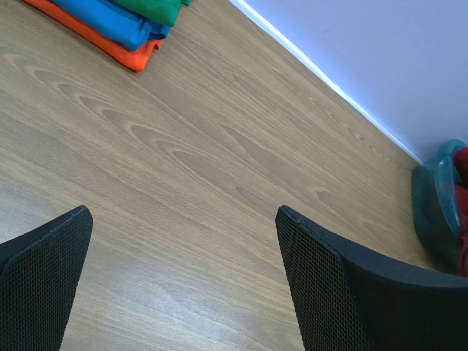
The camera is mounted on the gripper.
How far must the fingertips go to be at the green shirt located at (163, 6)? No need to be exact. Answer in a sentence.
It's 26 cm.
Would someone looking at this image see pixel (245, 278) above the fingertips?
No.
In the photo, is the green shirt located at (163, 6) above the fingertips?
Yes.
